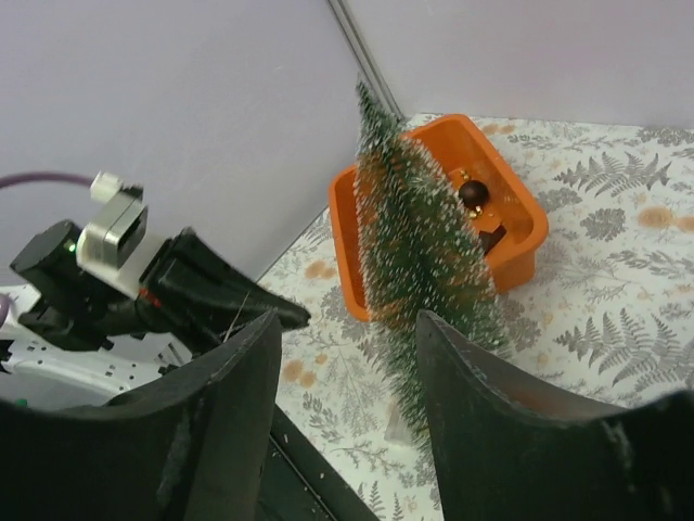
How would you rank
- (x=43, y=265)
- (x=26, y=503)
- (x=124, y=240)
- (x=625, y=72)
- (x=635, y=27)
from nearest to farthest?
(x=26, y=503), (x=124, y=240), (x=43, y=265), (x=635, y=27), (x=625, y=72)

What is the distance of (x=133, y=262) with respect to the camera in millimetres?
315

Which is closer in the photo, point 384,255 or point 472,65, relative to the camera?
point 384,255

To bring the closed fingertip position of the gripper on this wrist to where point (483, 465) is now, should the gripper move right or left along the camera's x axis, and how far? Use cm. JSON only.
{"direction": "right", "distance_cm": 2.6}

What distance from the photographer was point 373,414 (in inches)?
22.95

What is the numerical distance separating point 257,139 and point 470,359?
88.9cm

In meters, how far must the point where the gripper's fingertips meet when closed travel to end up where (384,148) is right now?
0.187

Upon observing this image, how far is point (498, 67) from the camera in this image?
77.6 centimetres

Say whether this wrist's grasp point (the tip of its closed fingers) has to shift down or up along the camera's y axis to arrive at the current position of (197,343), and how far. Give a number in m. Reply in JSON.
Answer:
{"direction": "down", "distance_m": 0.046}

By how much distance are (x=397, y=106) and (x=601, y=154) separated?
53.6 cm

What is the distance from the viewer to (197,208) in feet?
2.867

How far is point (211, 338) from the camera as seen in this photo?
352mm

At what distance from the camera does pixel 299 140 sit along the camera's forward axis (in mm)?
966

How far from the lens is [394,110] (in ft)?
3.511

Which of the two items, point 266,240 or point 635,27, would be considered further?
point 266,240

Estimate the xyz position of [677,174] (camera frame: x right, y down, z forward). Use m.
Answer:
(0.457, -0.127, 0.588)

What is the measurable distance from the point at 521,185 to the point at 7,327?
2.087ft

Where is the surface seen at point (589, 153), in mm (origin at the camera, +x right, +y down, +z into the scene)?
(391, -183, 691)

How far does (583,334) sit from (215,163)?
72.6 cm

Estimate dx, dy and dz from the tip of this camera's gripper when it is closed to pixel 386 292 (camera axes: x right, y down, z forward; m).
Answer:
(0.030, 0.002, 0.189)

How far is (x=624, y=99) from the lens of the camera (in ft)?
2.169

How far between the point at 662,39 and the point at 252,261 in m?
0.825

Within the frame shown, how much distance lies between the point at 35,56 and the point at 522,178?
807 millimetres

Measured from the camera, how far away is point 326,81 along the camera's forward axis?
961 millimetres

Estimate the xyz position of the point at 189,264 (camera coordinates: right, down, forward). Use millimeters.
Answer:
(-130, -1, 341)

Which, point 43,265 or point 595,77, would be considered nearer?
point 43,265

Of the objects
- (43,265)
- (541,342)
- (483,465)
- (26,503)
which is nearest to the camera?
(26,503)
